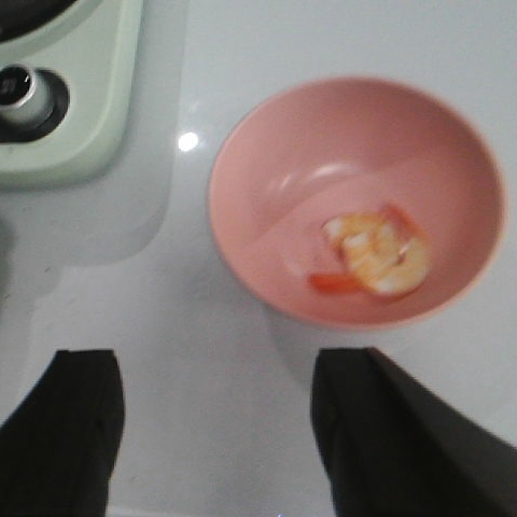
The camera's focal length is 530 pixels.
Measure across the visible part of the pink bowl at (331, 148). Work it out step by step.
True span ≈ 13.2 cm
Edge pixels: (209, 203), (504, 203)
Span in the image = 504 - 209 = 295 px
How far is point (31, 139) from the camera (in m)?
0.297
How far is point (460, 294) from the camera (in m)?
0.223
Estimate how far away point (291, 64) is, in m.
0.350
